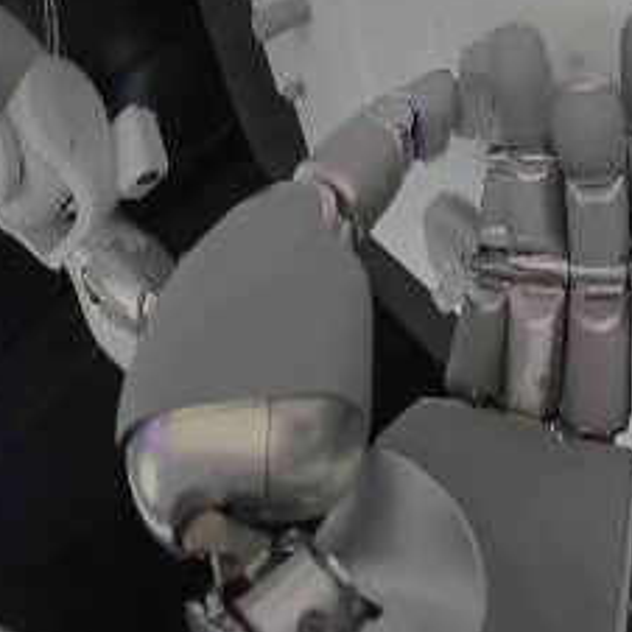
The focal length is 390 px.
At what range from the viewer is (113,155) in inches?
10.34

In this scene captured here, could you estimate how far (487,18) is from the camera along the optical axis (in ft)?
0.37

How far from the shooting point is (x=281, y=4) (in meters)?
0.20

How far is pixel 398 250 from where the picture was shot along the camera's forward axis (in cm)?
32.7

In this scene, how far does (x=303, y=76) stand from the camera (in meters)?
0.27

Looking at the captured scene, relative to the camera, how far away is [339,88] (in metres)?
0.24

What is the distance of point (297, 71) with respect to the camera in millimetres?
274
